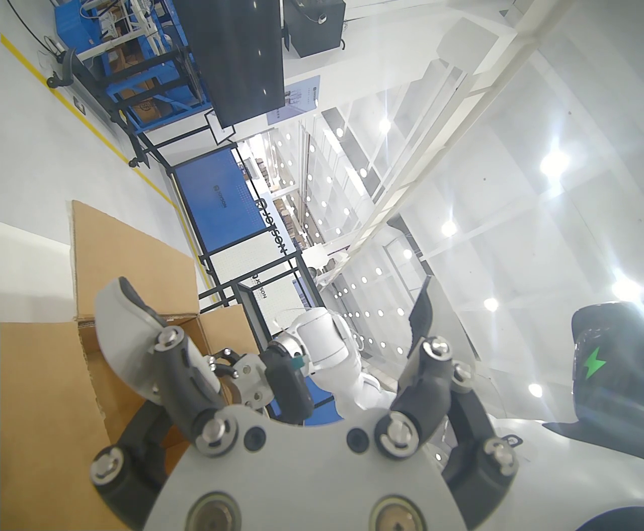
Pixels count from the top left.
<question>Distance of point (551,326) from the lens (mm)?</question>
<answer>around 3888 millimetres</answer>
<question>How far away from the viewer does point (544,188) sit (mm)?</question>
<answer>around 3549 millimetres</answer>
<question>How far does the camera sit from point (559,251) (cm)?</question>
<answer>around 357.3 centimetres</answer>
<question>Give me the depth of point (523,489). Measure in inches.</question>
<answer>around 10.9 inches</answer>
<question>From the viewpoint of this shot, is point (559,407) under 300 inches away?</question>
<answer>yes</answer>
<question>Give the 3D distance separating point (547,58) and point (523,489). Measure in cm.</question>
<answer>around 548.5 centimetres</answer>
